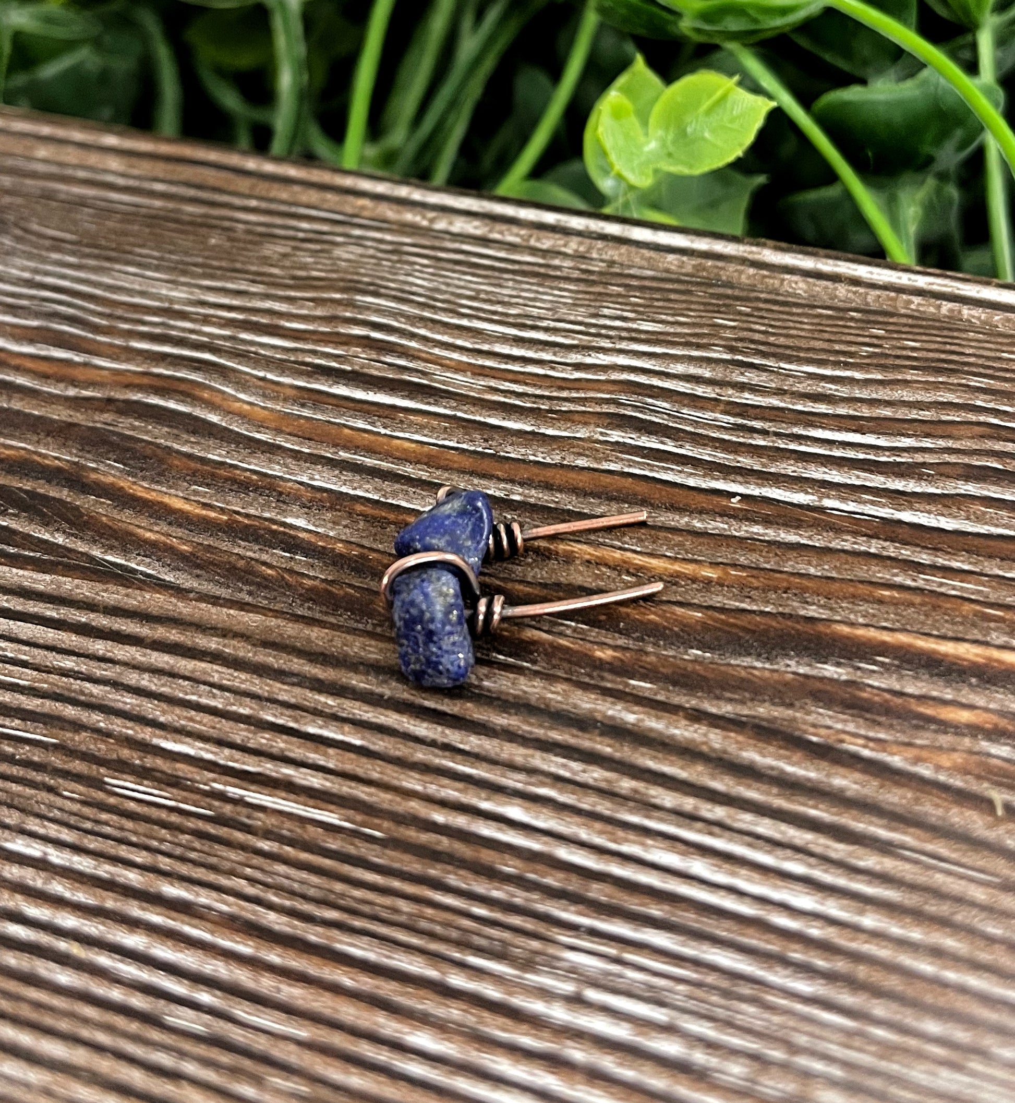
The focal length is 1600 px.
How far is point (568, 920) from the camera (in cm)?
11.5
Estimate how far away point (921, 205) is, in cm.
15.5
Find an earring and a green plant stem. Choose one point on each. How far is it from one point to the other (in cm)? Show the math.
Earring: at (457, 566), depth: about 12.5 cm
Green plant stem: at (994, 165), depth: about 15.4 cm
Gap in the image plane: about 6.4 cm
Depth gap = 15.4 - 12.5 = 2.9 cm
Total distance = sqrt(gap in the image plane^2 + depth gap^2) = sqrt(6.4^2 + 2.9^2) = 7.0 cm
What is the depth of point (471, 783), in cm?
12.0
